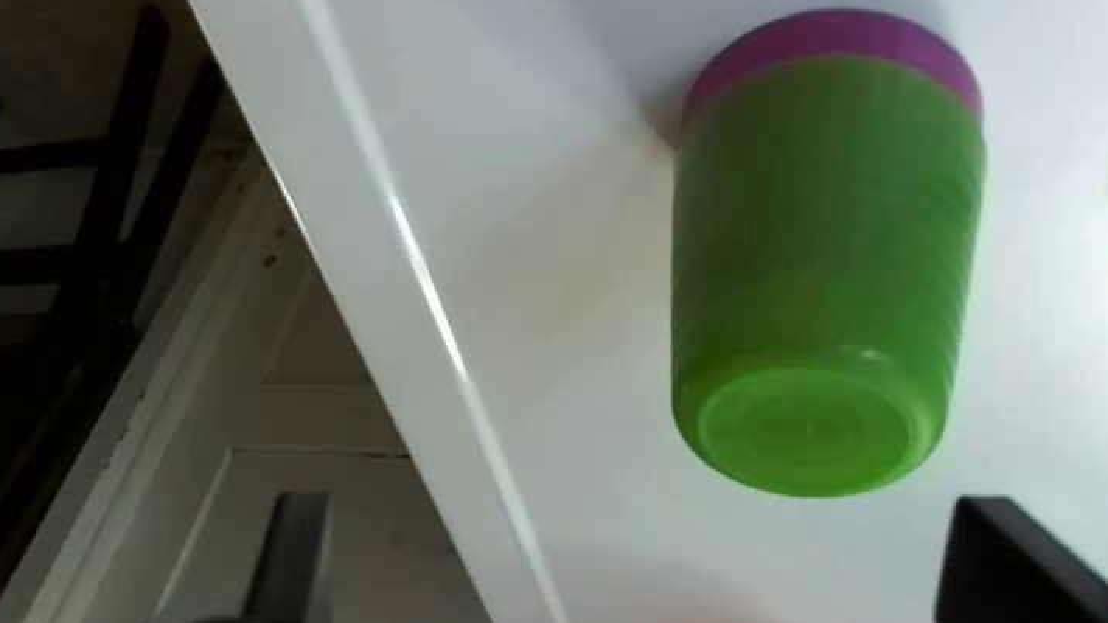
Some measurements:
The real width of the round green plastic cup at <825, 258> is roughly 6 cm.
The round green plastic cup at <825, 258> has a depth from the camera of 23 cm.
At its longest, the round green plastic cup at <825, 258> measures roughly 12 cm.
